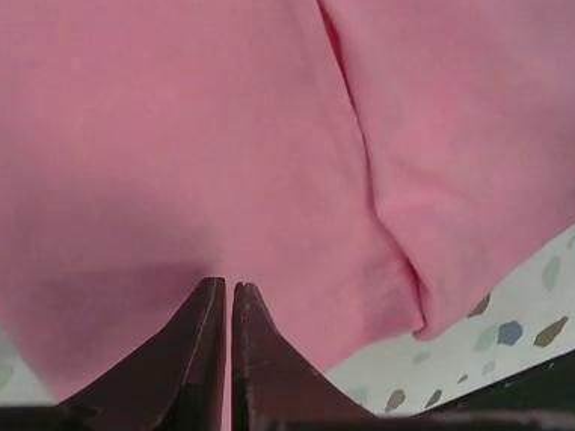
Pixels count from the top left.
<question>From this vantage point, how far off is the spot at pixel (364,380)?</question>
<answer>The camera sees the spot at pixel (364,380) at a depth of 8.8 inches.</answer>
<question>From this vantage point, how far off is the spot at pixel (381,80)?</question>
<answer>The camera sees the spot at pixel (381,80) at a depth of 6.5 inches.</answer>
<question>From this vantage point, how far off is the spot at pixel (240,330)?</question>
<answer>The camera sees the spot at pixel (240,330) at a depth of 4.2 inches.</answer>
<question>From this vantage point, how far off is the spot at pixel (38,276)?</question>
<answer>The camera sees the spot at pixel (38,276) at a depth of 5.8 inches.</answer>
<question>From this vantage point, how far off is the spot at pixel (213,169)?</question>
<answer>The camera sees the spot at pixel (213,169) at a depth of 6.2 inches.</answer>
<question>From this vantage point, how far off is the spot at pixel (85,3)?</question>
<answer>The camera sees the spot at pixel (85,3) at a depth of 5.0 inches.</answer>
